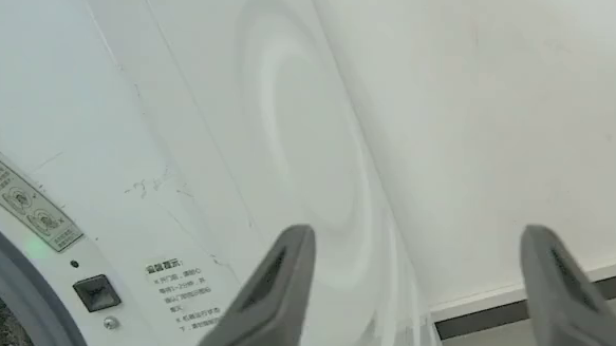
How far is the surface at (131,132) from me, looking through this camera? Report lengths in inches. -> 11.0
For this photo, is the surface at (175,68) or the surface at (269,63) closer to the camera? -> surface at (175,68)
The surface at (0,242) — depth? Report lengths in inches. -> 13.8
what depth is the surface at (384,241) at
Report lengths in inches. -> 27.1
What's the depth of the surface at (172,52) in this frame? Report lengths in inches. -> 12.6
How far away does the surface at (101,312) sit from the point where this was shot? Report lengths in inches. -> 13.9
